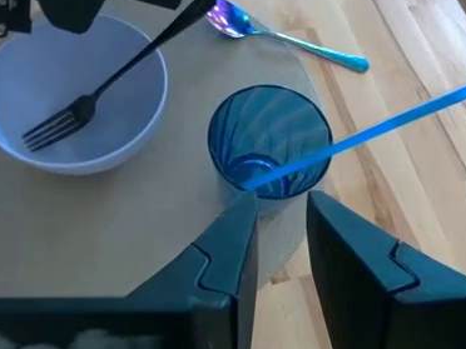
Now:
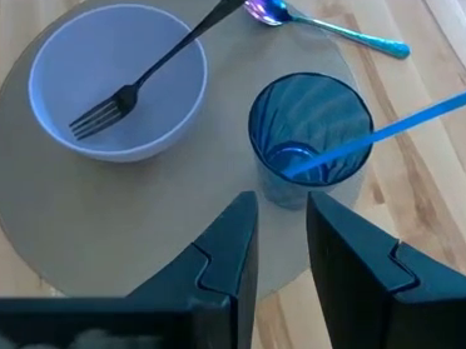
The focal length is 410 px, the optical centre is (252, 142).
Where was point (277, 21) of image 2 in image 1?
[240, 34]
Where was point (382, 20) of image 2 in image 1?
[343, 35]
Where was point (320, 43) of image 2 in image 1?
[281, 56]
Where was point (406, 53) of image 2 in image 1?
[366, 67]
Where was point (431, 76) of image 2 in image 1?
[389, 90]
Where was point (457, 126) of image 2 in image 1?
[414, 139]
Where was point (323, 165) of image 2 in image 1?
[285, 177]
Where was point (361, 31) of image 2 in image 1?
[322, 45]
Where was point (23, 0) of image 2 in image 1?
out of view
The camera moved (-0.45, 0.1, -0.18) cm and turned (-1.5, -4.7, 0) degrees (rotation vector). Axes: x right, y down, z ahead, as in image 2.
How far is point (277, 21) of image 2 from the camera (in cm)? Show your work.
Same point in image 1: (240, 34)
Lens distortion: small
Without the rotation = (240, 34) rotated by (1.5, 4.7, 0) degrees = (274, 22)
Shift in x = 274 - 277 = -3 px, too small to triangulate
Estimated depth ≈ 45.6 cm
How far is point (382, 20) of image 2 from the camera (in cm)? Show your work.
Same point in image 1: (343, 35)
Lens distortion: small
Without the rotation = (343, 35) rotated by (1.5, 4.7, 0) degrees = (380, 21)
Shift in x = 380 - 382 = -2 px, too small to triangulate
Estimated depth ≈ 46.9 cm
